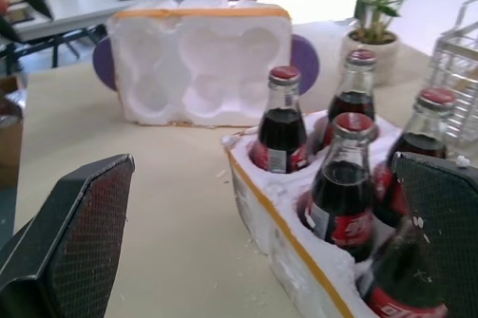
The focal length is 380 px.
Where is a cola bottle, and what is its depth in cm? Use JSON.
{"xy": [277, 152], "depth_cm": 35.1}
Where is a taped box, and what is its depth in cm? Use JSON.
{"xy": [314, 271], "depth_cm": 27.4}
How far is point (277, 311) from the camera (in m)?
0.343
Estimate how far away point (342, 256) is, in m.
0.271
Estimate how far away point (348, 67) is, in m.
0.363
